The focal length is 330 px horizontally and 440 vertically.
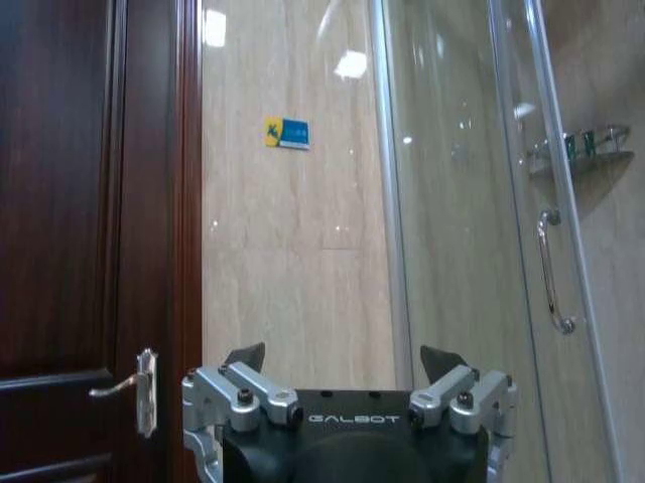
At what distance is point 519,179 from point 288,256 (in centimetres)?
55.1

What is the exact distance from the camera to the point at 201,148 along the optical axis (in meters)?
0.81

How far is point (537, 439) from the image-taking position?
63.0cm

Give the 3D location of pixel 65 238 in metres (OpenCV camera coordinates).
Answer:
(-0.640, -0.013, 0.782)

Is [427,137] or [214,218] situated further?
[427,137]

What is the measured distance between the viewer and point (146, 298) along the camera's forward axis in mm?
818

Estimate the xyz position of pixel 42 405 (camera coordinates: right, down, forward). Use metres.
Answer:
(-0.638, 0.265, 0.720)

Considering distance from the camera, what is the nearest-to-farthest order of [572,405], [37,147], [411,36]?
[572,405], [37,147], [411,36]

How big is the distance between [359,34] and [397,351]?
0.74 metres

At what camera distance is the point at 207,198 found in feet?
2.68

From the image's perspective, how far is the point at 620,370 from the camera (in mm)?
1075

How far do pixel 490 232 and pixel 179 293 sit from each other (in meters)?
0.72

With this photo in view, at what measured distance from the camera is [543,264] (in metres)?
0.62

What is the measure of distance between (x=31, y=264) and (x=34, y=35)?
43.5cm

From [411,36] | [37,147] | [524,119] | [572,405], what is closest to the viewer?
[572,405]

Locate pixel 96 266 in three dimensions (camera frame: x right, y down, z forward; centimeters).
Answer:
(-57.3, 3.7, 79.5)

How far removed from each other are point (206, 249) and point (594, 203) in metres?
1.32

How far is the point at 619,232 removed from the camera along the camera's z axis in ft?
3.66

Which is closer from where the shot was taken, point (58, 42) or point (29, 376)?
point (29, 376)

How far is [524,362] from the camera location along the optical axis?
657mm

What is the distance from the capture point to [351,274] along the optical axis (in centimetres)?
91.9

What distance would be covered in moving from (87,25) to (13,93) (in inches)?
8.46

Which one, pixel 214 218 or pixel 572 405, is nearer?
pixel 572 405
